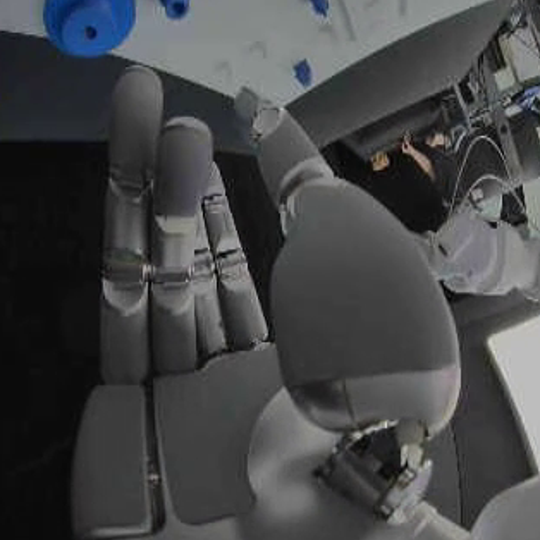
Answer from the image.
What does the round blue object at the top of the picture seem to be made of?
Plastic

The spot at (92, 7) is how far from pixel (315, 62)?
about 252 mm

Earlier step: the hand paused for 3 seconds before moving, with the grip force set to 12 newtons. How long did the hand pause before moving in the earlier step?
3 seconds

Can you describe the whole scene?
A jointed grey robot hand fills most of the view, with its fingers pointing toward a pale surface that holds several blue pieces. On the right there is another pale robotic-looking part, with a person in dark clothing and some clutter behind it. The area to the left of the hand is very dark.

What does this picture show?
A grey robotic hand is held up close to the camera, near a pale surface with some blue parts on it.

